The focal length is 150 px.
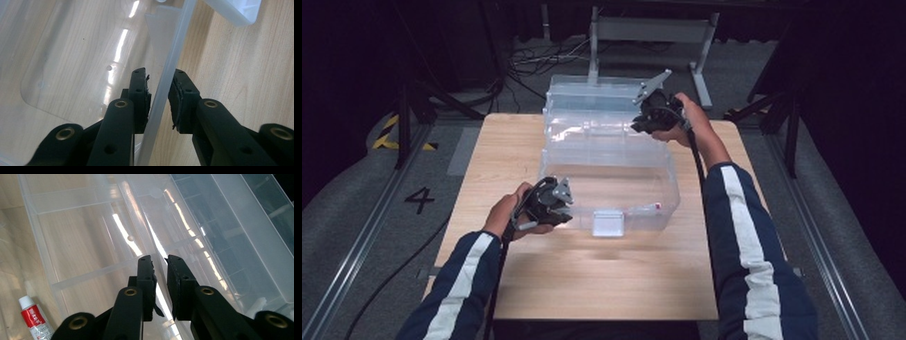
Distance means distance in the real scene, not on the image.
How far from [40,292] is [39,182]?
0.213 meters

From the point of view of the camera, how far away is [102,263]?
0.268 meters

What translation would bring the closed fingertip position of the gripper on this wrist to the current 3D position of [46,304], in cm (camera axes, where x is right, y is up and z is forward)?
(-16.5, -6.7, 12.0)

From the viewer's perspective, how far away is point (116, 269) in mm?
271

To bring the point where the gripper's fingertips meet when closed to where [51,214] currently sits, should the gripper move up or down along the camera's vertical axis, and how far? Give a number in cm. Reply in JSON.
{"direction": "up", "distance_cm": 8.5}

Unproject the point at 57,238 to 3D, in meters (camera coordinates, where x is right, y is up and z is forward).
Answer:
(-0.158, 0.033, 0.265)

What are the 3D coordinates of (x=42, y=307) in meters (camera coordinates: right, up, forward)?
(-0.161, -0.077, 0.230)

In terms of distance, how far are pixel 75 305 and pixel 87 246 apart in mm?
101

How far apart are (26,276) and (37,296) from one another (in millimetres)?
37

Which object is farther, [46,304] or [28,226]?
[28,226]

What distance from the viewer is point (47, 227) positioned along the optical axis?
267 mm

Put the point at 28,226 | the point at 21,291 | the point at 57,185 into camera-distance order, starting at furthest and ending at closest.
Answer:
1. the point at 57,185
2. the point at 28,226
3. the point at 21,291

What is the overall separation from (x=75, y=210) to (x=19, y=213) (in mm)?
93

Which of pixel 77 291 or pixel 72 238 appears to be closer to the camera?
pixel 77 291

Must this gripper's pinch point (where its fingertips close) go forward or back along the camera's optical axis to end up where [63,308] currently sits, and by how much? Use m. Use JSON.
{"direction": "forward", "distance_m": 0.121}

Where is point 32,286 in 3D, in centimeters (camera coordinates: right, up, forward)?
(-17.9, -4.6, 23.4)

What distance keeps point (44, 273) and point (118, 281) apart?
12.0cm

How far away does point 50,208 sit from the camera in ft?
0.907

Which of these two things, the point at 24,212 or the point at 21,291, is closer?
the point at 21,291

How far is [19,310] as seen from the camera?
22.1cm

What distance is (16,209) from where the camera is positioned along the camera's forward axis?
26.4cm

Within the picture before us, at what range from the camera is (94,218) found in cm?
28.6

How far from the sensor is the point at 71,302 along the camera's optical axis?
0.782ft

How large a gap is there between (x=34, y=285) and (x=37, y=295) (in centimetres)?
1.7

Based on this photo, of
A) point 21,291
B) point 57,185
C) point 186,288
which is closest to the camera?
point 186,288

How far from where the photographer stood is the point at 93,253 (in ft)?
0.880

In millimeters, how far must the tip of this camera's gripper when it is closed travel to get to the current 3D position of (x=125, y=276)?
170
